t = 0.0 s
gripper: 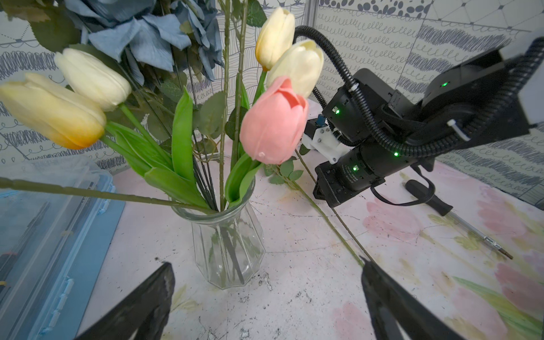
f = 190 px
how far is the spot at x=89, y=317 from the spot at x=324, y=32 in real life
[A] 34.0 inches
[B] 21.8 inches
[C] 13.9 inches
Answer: A
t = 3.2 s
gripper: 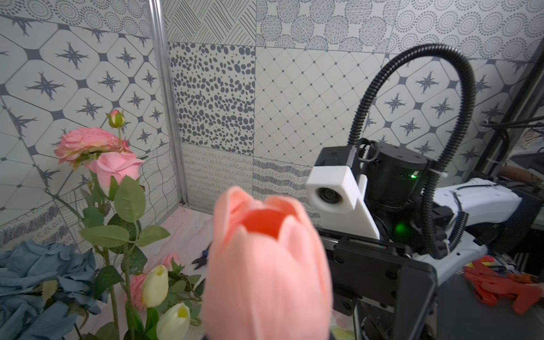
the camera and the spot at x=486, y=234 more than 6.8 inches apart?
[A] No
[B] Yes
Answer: B
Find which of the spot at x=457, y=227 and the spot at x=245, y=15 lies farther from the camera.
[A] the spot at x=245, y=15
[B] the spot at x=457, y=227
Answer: A
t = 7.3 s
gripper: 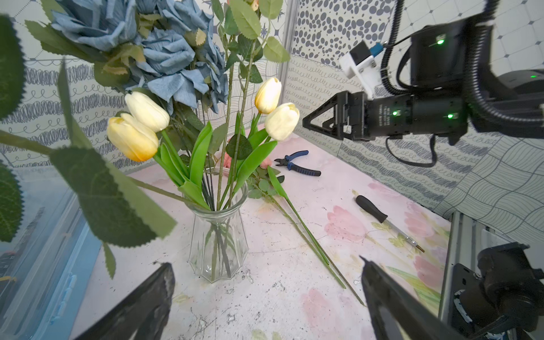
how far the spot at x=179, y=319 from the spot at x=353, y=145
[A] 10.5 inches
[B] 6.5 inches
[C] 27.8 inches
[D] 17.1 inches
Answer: C
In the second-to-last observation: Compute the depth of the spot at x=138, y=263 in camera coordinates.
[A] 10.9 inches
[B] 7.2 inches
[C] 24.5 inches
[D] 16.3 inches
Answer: A
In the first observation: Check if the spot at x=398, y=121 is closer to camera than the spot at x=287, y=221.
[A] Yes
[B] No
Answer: A
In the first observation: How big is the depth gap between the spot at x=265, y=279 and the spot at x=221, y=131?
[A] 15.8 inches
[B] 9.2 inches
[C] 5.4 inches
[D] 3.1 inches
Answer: D
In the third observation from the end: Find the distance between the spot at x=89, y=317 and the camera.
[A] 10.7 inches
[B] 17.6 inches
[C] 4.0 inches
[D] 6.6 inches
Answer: A
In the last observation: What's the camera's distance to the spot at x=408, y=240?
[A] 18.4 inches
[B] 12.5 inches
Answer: A
